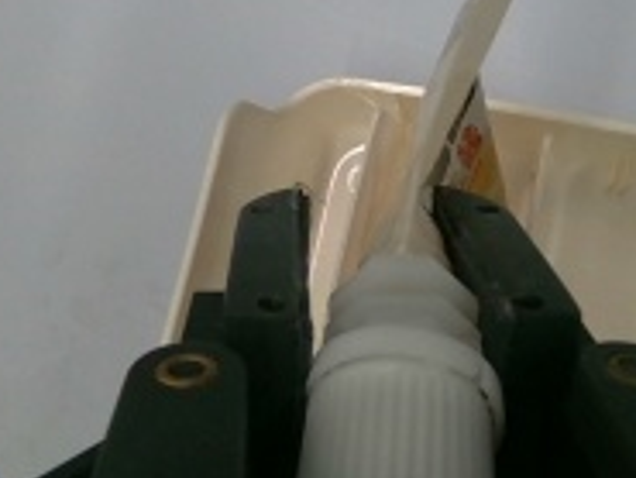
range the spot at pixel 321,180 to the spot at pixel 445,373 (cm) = 21.0
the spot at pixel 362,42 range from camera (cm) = 29.2
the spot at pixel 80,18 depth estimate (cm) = 32.1
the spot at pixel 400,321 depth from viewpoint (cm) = 8.5
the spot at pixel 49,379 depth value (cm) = 31.7
